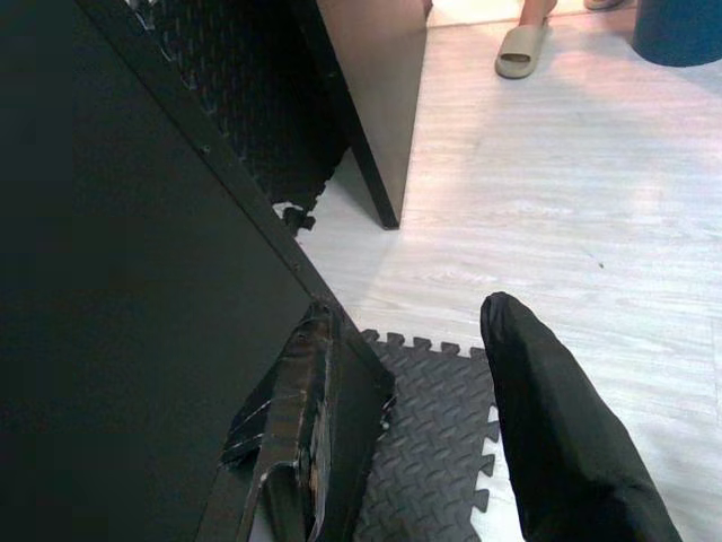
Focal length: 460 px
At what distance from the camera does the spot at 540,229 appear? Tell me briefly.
The distance between the lens and the spot at 540,229 is 35.0 inches.
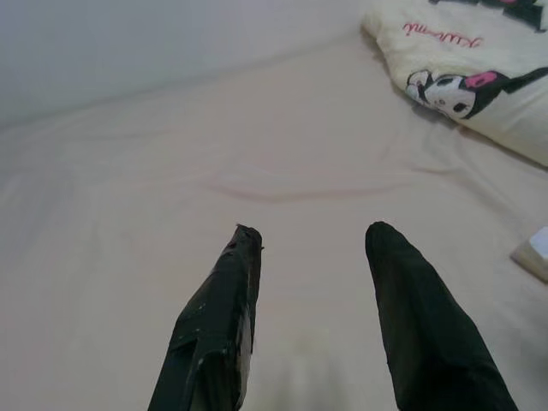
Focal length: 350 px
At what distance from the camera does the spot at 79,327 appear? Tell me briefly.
The distance between the lens and the spot at 79,327 is 17.7 inches.
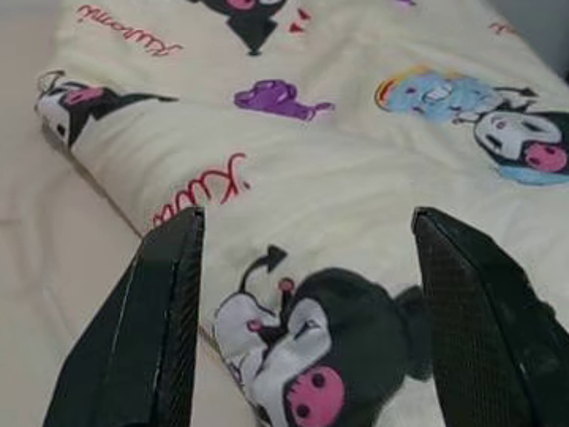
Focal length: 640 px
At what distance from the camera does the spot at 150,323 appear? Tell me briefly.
The distance between the lens and the spot at 150,323 is 3.1 inches.
